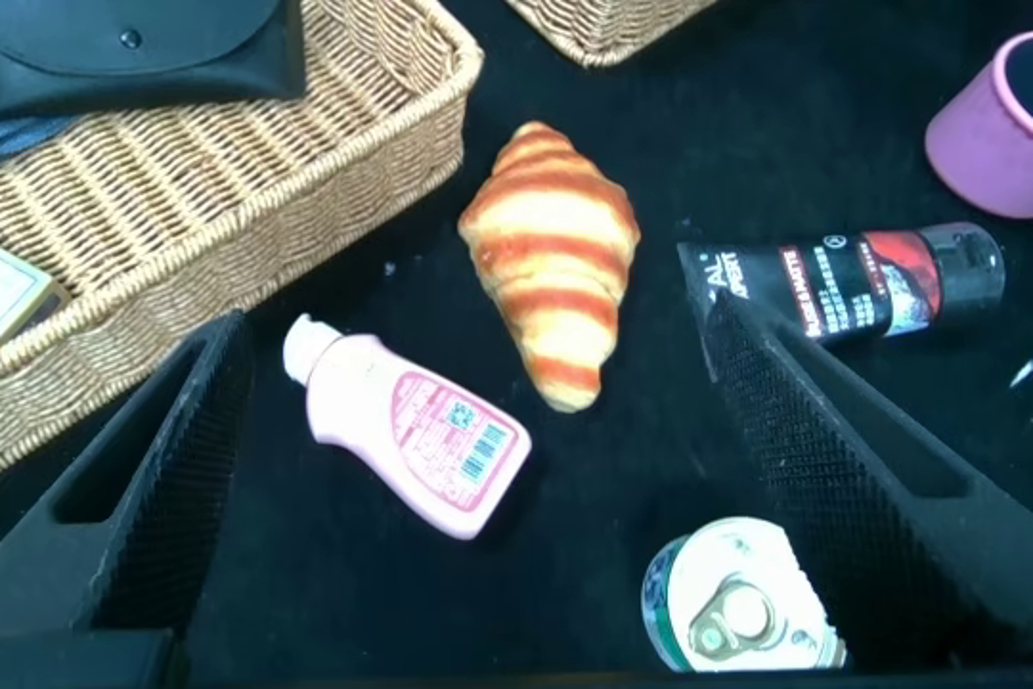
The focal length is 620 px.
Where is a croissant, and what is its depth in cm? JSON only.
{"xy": [549, 232], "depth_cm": 27.4}
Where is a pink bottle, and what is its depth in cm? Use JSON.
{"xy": [444, 446], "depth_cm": 24.7}
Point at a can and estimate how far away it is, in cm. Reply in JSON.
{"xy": [733, 611], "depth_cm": 22.6}
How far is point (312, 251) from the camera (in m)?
0.30
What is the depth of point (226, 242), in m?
0.25
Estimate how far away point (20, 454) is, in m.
0.26
